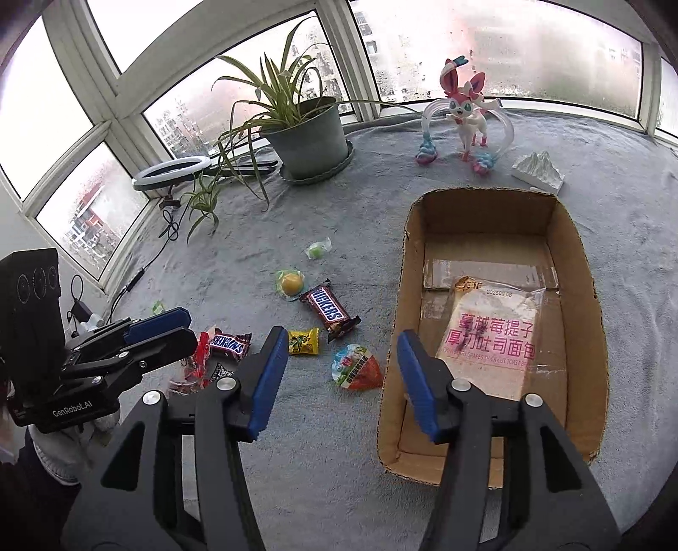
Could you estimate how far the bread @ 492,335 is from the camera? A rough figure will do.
Approximately 17 cm.
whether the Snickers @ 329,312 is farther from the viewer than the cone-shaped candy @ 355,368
Yes.
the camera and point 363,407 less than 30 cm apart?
Yes.
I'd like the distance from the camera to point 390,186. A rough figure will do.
Approximately 38 cm.
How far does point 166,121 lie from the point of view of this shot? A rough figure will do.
Approximately 59 cm.
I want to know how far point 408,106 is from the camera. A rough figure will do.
Approximately 51 cm.
